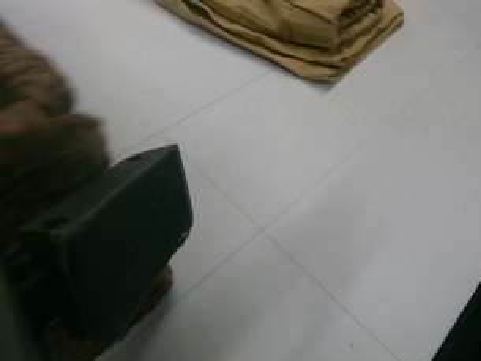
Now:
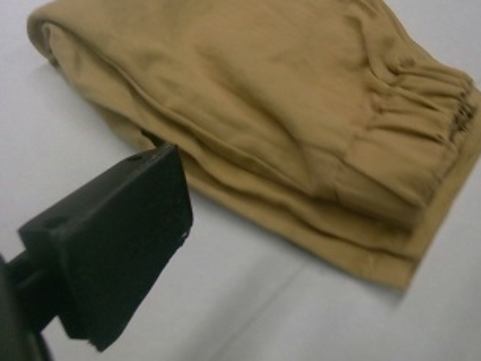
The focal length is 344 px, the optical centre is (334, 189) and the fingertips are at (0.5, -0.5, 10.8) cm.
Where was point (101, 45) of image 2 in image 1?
out of view
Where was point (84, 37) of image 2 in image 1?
out of view
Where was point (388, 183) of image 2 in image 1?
[317, 11]
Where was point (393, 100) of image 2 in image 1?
out of view
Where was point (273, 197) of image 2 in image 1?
[253, 34]
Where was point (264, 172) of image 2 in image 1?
[248, 23]
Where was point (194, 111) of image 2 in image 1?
out of view
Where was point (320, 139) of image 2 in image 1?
out of view
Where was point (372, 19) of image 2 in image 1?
out of view
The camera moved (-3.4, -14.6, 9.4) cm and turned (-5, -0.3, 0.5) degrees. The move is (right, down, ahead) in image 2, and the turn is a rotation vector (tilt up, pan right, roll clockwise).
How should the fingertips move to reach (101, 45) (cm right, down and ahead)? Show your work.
Match in image 1: out of view, so can't triangulate
Depth by eye ≈ 16.0 cm
Right of the camera ≈ -11.0 cm
Down from the camera ≈ -6.8 cm
Offset = (right, down, depth) - fingertips = (-11.0, -6.8, 16.0) - (0.5, -0.5, 10.8) = (-11.5, -6.3, 5.2) cm
Would closing now pinch that exact spot? no
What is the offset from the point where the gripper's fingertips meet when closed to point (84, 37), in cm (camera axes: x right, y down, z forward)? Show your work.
Match in image 1: out of view, so can't triangulate
Depth by eye ≈ 15.9 cm
Right of the camera ≈ -11.7 cm
Down from the camera ≈ -7.1 cm
Offset = (right, down, depth) - fingertips = (-11.7, -7.1, 15.9) - (0.5, -0.5, 10.8) = (-12.2, -6.6, 5.1) cm
Would closing now pinch that exact spot? no
